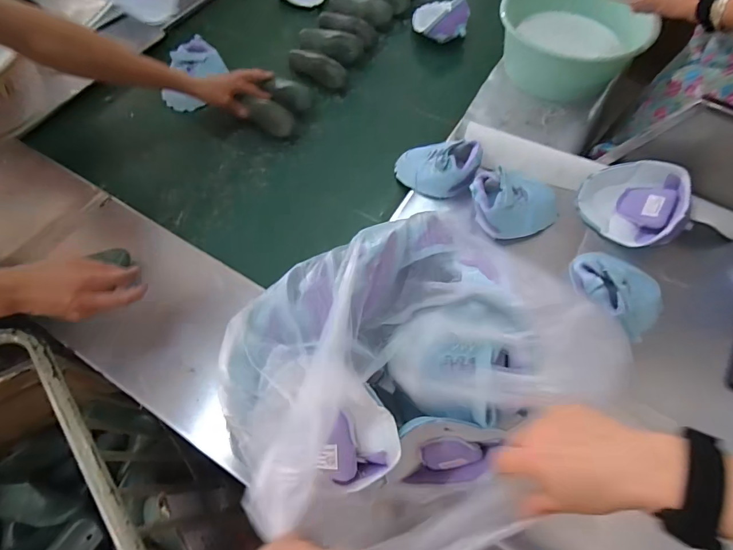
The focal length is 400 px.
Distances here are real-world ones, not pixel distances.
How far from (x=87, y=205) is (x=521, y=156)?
2.710 ft

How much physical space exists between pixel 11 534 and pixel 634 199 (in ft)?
4.203

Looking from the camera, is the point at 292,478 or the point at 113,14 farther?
the point at 113,14

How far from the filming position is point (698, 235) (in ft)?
2.266

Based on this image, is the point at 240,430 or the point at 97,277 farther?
the point at 97,277

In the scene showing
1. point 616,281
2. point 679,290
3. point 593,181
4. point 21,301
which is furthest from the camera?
point 593,181

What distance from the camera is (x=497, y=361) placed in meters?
0.428

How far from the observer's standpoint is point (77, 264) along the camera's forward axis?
53.3cm

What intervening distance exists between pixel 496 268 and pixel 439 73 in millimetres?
710

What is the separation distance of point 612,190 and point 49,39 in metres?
0.975

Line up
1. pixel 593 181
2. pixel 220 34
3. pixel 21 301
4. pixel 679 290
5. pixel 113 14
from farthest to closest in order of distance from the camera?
pixel 220 34, pixel 113 14, pixel 593 181, pixel 679 290, pixel 21 301

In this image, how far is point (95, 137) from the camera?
862mm

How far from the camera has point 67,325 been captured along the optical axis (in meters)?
0.618

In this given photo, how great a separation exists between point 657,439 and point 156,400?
60.4cm

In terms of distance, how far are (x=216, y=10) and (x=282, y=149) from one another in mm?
531

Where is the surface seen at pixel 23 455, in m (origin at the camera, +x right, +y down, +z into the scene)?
(-0.668, 0.351, 0.783)

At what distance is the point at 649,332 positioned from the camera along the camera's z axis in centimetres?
63.9

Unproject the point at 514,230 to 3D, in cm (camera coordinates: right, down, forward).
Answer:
(25.3, -7.7, 68.8)

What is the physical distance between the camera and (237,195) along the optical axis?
30.87 inches

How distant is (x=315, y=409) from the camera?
1.255 feet

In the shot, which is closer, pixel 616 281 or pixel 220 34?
pixel 616 281

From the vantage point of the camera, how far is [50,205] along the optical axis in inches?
29.66

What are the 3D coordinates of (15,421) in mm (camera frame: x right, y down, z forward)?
(-659, 276, 756)
